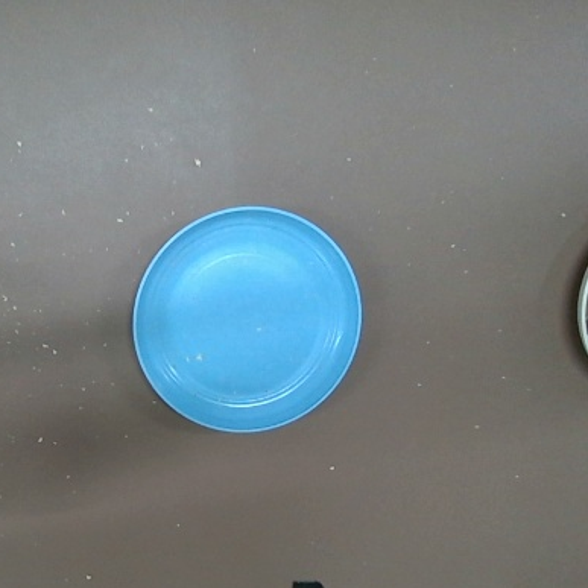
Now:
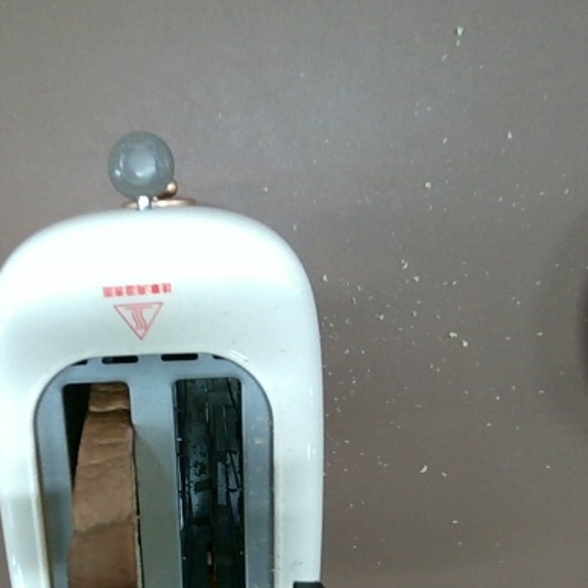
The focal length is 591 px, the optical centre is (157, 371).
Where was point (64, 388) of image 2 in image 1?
out of view
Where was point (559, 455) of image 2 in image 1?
[132, 427]
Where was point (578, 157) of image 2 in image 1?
[110, 227]
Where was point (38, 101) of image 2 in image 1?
out of view
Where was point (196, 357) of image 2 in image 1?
out of view
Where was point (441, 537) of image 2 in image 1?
[60, 487]
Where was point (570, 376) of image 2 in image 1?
[130, 373]
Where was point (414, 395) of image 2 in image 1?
[25, 388]
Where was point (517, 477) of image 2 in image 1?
[106, 444]
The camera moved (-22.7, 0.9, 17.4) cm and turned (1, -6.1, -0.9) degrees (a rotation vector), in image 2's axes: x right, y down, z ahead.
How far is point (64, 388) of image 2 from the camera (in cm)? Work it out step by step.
Same point in image 1: out of view, so can't triangulate
Depth by eye ~ 22.4 cm
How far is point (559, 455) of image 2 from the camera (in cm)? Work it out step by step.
Same point in image 1: (132, 427)
Lens distortion: small
Without the rotation = (132, 427) rotated by (-1, 6.1, 0.9) degrees = (194, 438)
Parallax in x = 194 - 559 = -365 px
Pixels from centre = 194 - 157 = 37 px
Depth = (focal length * move right - pixels from centre * move ahead) / parallax = (591 * (-22.7) - 37 * 17.4) / (-365) = (-13415.7 - 643.8) / (-365) = -14059.5 / (-365) = 38.5 cm
